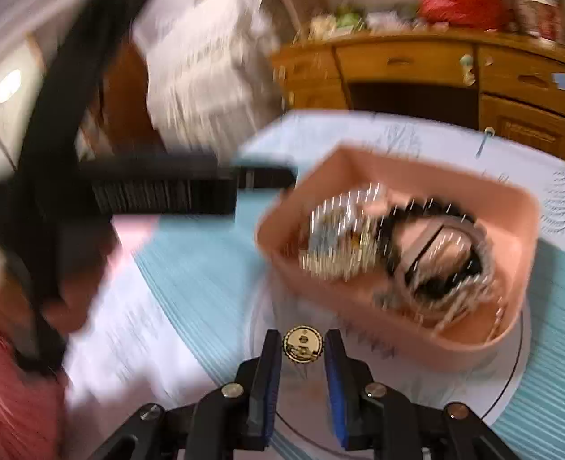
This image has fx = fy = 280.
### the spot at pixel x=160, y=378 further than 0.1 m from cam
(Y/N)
Y.

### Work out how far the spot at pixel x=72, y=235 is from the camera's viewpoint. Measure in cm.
About 8.9 cm.

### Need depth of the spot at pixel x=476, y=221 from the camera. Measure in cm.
About 17.2 cm.

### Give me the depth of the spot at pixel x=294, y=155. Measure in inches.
About 14.1 in.

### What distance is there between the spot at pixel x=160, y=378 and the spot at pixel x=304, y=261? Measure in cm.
About 15.7 cm.

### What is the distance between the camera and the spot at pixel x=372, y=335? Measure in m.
About 0.154 m.

